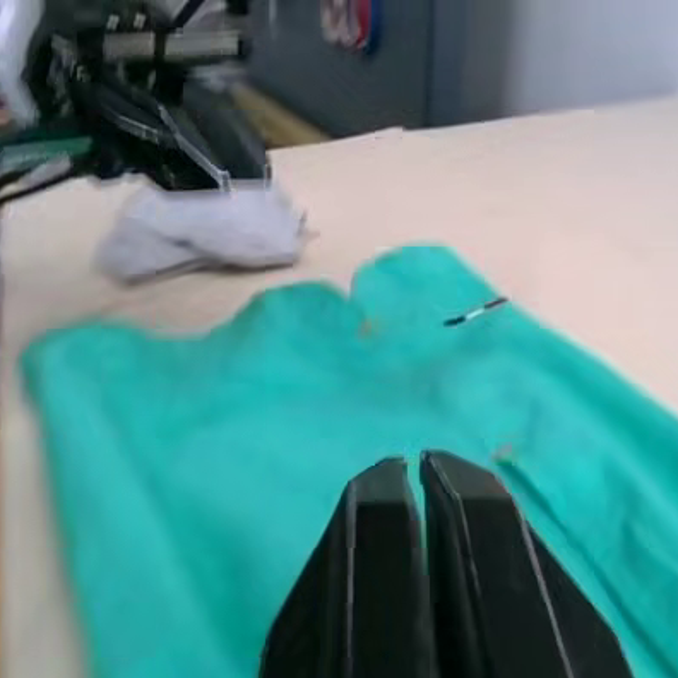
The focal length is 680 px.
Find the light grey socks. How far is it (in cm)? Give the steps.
Location: (199, 230)
Opposite edges: (104, 237), (302, 216)
Size in pixels = sqrt((302 - 104)^2 + (237 - 216)^2) = 199 px
Real size ≈ 13.5 cm
Depth = focal length * real size / size in pixels = 680 * 13.5 / 199 = 46.1 cm
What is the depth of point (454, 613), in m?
0.066
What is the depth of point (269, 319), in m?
0.313
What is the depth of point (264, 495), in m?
0.225
